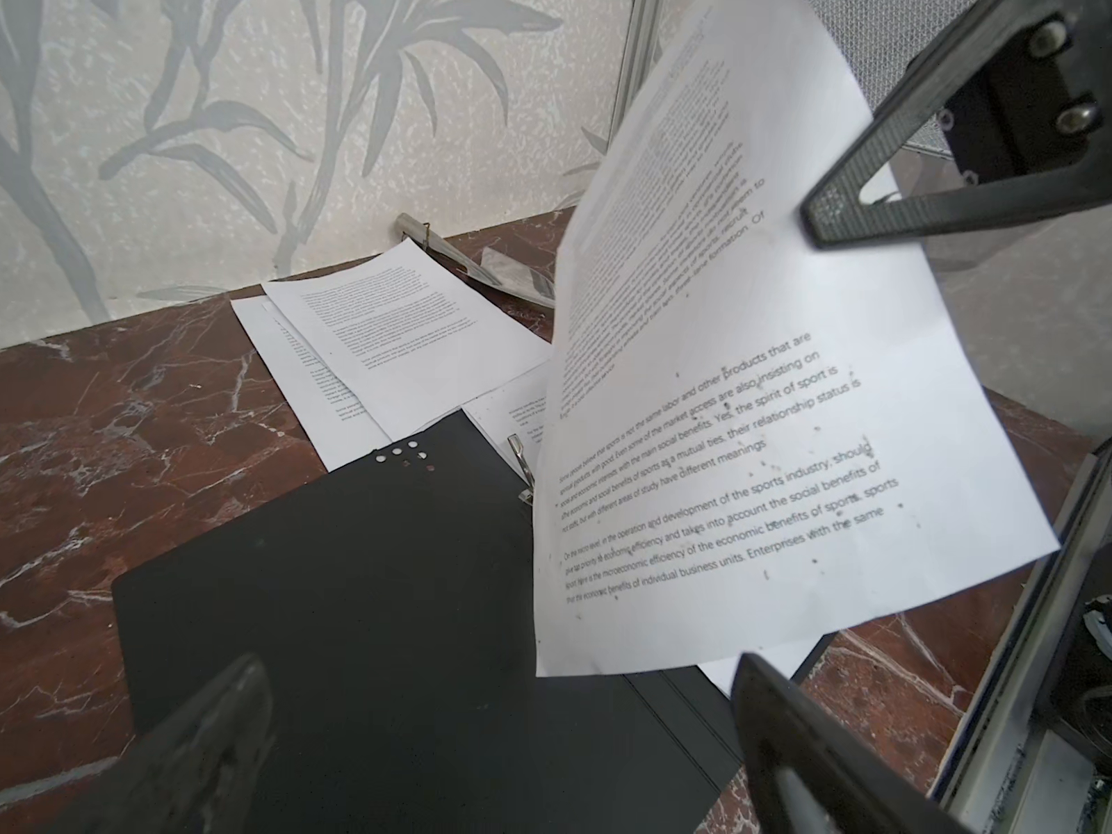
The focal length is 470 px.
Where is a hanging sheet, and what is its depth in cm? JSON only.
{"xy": [737, 434], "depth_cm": 17.0}
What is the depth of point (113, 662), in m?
0.27
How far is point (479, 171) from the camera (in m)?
0.72
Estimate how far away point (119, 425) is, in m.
0.40
